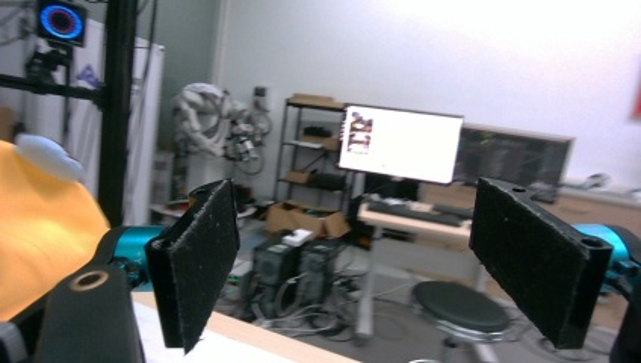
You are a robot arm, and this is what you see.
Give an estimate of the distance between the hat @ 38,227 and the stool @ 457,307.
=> 111.2 cm
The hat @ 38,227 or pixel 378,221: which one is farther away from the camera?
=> pixel 378,221
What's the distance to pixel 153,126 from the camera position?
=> 233.5 cm
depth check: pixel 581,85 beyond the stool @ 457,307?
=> yes
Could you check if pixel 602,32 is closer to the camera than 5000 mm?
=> yes
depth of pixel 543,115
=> 264.5 cm
